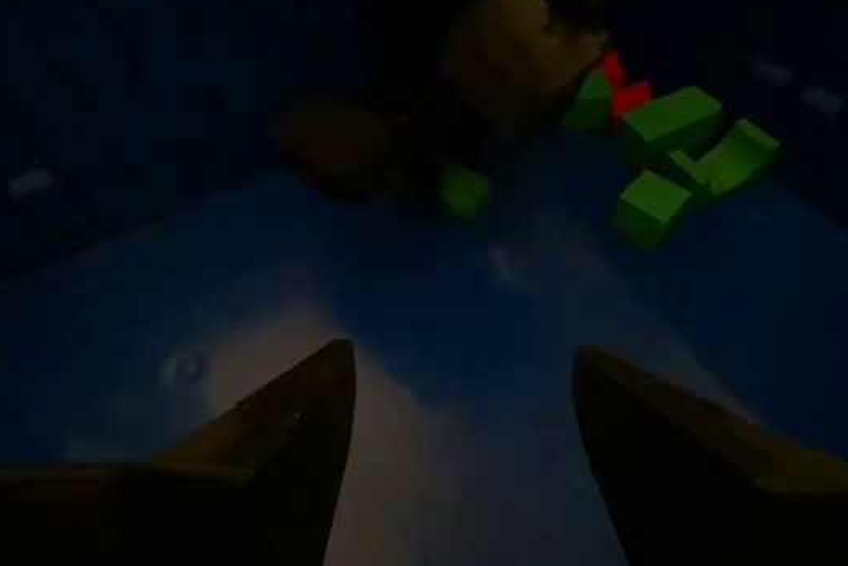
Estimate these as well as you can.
**Question:** Would the horizontal pixel coordinate of the centre be larger than that of the red block at (x=631, y=96)?
**Answer:** no

**Question:** Where would you grab the greenish rectangular block at (x=584, y=119), its right or left side, to pull it in toward the middle of the image?
**Answer:** left

